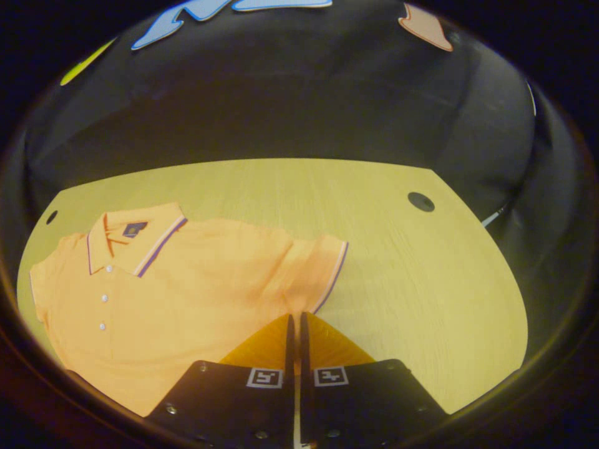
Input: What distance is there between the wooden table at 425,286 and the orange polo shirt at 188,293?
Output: The orange polo shirt at 188,293 lies at a distance from the wooden table at 425,286 of about 9.8 inches.
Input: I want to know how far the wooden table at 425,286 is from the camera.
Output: In camera coordinates, the wooden table at 425,286 has a depth of 7.1 inches.
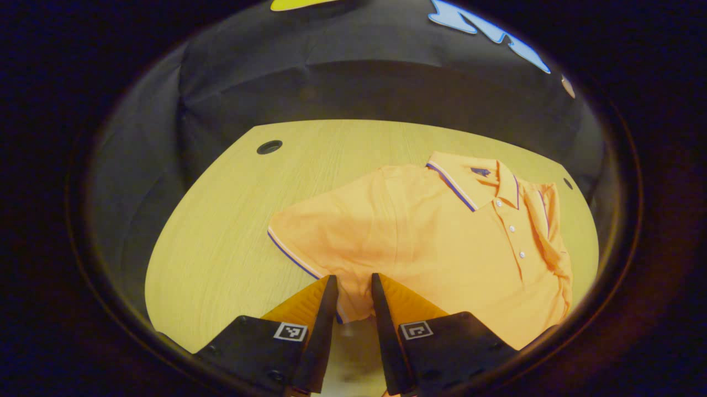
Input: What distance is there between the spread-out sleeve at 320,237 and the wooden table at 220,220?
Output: The wooden table at 220,220 lies at a distance from the spread-out sleeve at 320,237 of about 6.2 inches.
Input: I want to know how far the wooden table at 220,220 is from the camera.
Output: In camera coordinates, the wooden table at 220,220 has a depth of 7.7 inches.
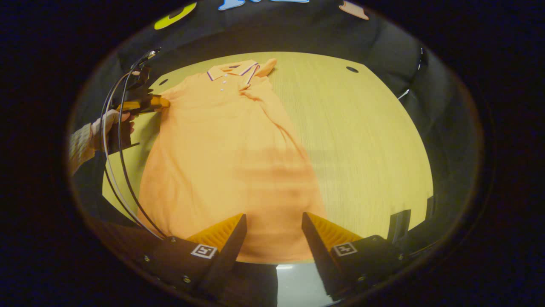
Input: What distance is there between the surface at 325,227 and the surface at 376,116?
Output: The surface at 376,116 lies at a distance from the surface at 325,227 of about 12.4 inches.
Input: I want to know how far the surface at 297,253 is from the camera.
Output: In camera coordinates, the surface at 297,253 has a depth of 5.8 inches.
